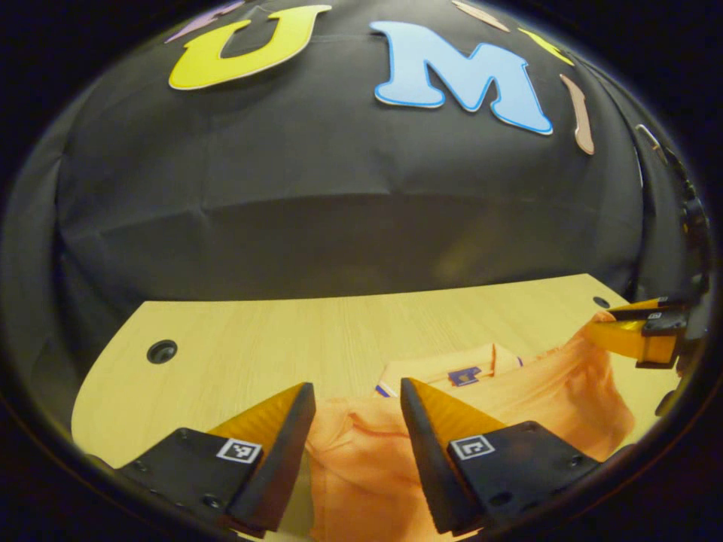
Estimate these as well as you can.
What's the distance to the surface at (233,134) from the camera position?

29.1 centimeters

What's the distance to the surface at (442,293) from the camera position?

41.7 centimeters

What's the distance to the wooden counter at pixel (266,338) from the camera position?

31.2 centimeters

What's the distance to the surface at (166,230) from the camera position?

33.2 centimeters

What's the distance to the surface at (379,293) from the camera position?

43.3 centimeters

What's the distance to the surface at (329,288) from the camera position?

41.2 centimeters

